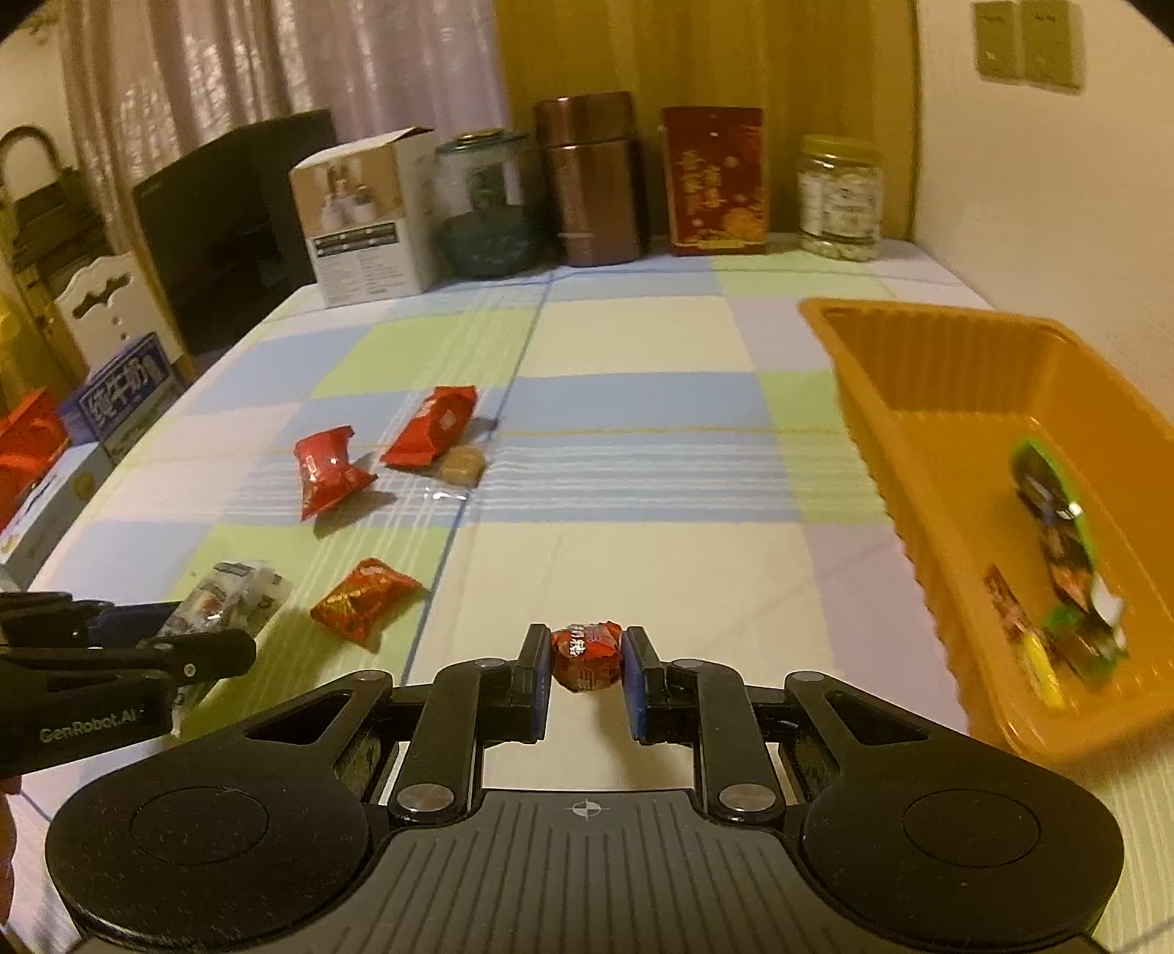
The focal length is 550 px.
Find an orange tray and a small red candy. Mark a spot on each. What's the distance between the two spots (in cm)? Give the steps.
Orange tray: at (939, 389), depth ~ 28.4 cm
Small red candy: at (585, 650), depth ~ 12.7 cm
Offset across the image ~ 24.5 cm
Depth offset = 28.4 - 12.7 = 15.7 cm
Straight-line distance = sqrt(offset across the image**2 + depth offset**2) = sqrt(24.5**2 + 15.7**2) = 29.1 cm
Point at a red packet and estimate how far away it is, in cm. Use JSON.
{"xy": [438, 425], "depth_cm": 31.5}
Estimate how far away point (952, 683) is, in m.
0.17
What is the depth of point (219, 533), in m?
0.29
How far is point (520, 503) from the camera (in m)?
0.28
